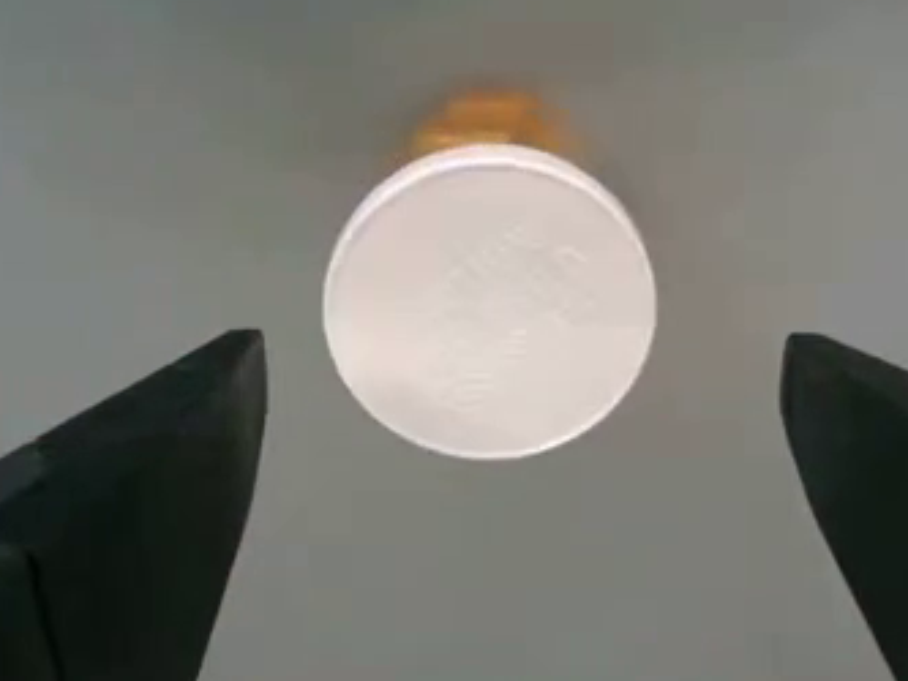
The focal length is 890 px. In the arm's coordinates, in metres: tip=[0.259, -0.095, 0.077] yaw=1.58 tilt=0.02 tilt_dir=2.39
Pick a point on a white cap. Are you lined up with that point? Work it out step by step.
White cap: at (489, 306)
Where the gripper would land: (525, 354)
Gap right in the image ≈ -0.005 m
Gap up in the image ≈ 0.007 m
Image right, in the arm's axes = (cos(yaw), sin(yaw)) = (cos(1.58), sin(1.58)) = (-0.009, 1.000)
Image up, in the arm's axes = (-sin(yaw), cos(yaw)) = (-1.000, -0.009)
Move = gap right × image right + gap up × image up = -0.005 × (-0.009, 1.000) + 0.007 × (-1.000, -0.009) = (-0.007, -0.005) m
Target = tip + move = (0.259, -0.095) + (-0.007, -0.005) = (0.252, -0.100) m
Distance to move = √((-0.007)² + (-0.005)²) = 0.009 m
Lined up (within 0.02 m)? 0.009 < 0.02, so yes
